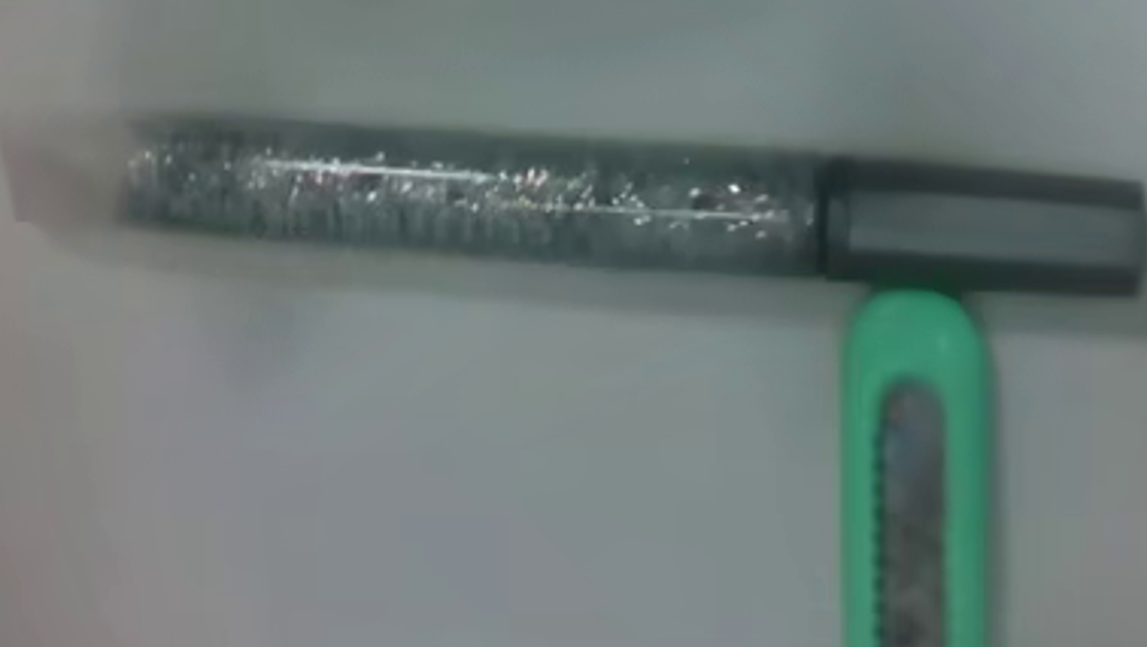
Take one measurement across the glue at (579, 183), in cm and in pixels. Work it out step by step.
Real size ≈ 1.4 cm
Edges: (574, 264), (583, 137)
Size in the image = sqrt((583 - 574)^2 + (264 - 137)^2) = 127 px
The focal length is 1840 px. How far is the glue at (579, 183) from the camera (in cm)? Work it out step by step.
Depth = focal length * real size / size in the image = 1840 * 1.4 / 127 = 20.3 cm
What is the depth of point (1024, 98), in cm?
20.3
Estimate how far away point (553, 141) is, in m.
0.21
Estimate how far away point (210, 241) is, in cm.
22.6
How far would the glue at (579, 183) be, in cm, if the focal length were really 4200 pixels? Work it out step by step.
Depth = focal length * real size / size in the image = 4200 * 1.4 / 127 = 46.3 cm
